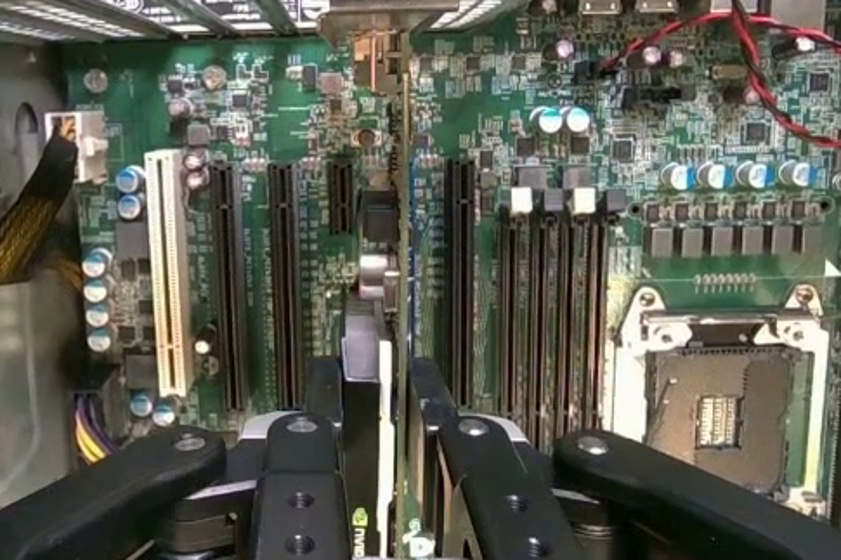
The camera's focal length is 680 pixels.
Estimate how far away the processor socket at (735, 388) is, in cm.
24.6
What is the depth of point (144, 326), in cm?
24.9
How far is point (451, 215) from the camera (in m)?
0.237
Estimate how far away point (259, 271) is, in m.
0.245
